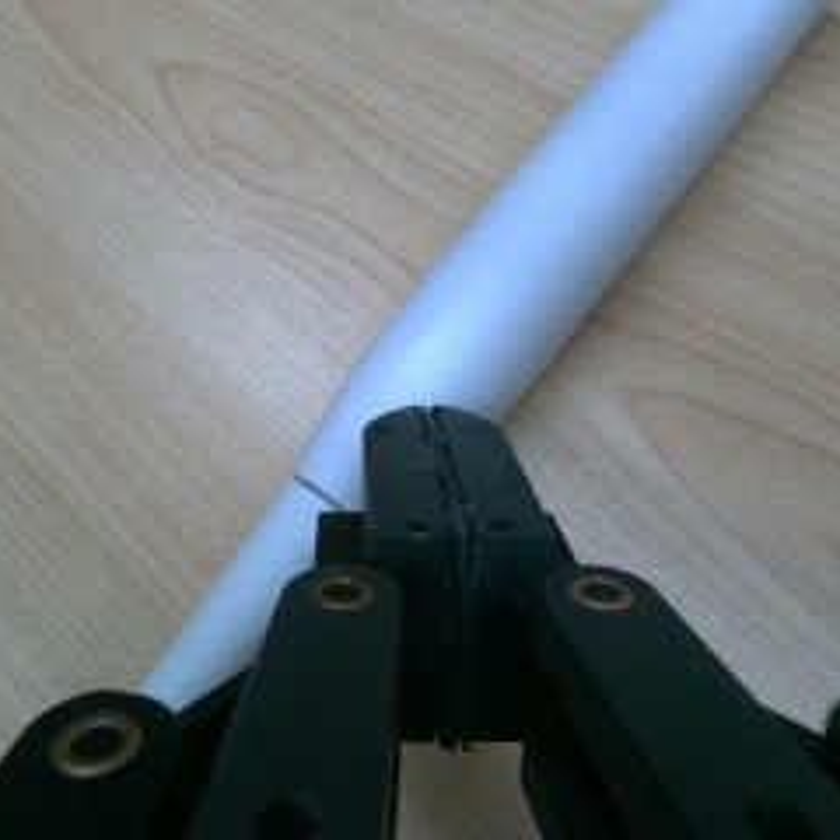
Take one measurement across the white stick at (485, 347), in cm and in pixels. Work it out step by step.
Real size ≈ 2.4 cm
Endpoints: (417, 293), (529, 382)
Size in the image = sqrt((529 - 417)^2 + (382 - 293)^2) = 143 px
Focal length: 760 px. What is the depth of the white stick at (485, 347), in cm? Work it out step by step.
Depth = focal length * real size / size in the image = 760 * 2.4 / 143 = 12.8 cm
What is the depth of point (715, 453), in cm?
12.3
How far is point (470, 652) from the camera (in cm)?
7.5
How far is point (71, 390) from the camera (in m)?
0.143
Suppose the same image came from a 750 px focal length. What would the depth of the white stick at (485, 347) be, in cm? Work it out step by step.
Depth = focal length * real size / size in the image = 750 * 2.4 / 143 = 12.6 cm
